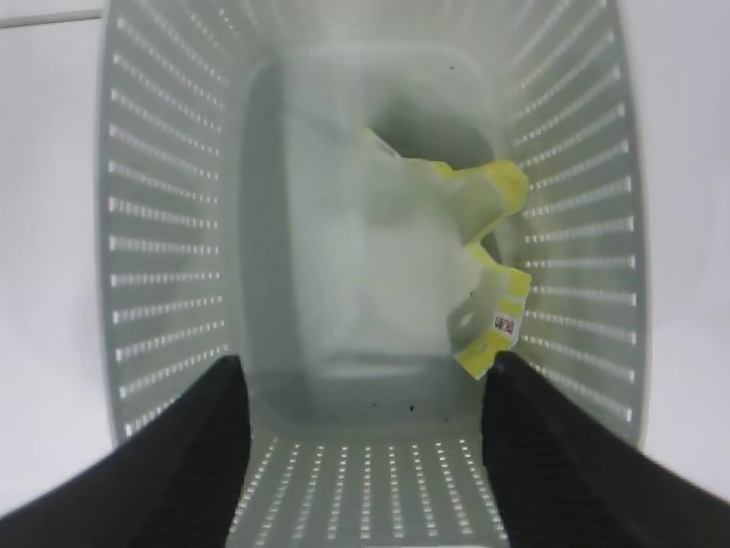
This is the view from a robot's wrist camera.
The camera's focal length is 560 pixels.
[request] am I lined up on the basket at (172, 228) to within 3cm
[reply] no
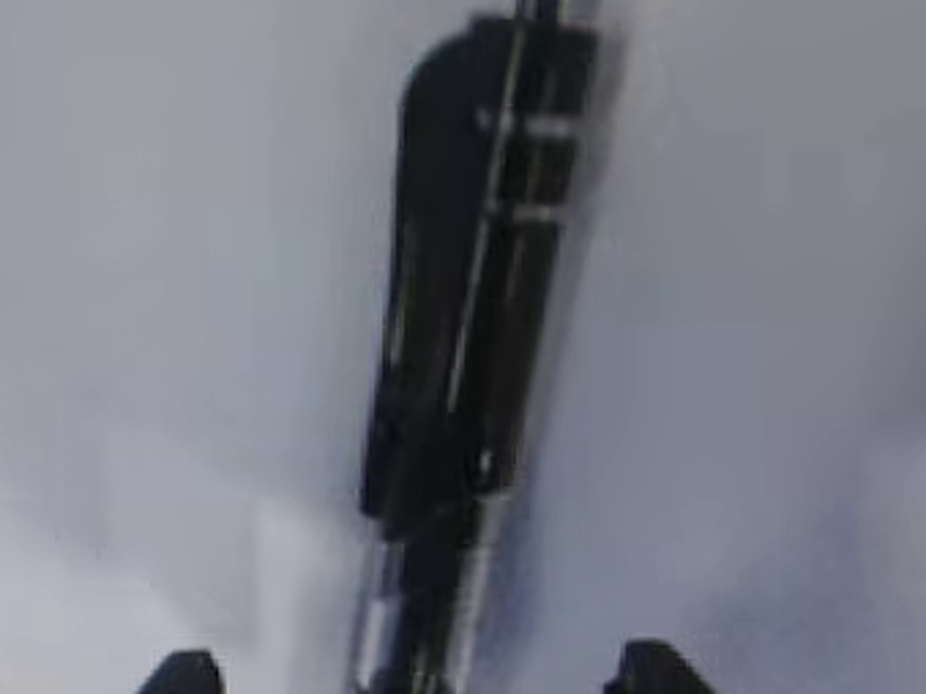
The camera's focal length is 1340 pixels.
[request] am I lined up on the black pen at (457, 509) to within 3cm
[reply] yes
